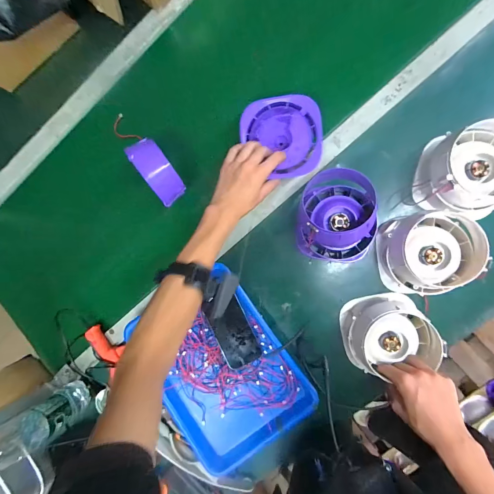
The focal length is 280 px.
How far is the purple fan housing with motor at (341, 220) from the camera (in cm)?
51.2
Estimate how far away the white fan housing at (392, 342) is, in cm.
48.8
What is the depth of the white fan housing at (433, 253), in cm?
48.9
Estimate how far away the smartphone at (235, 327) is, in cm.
55.2
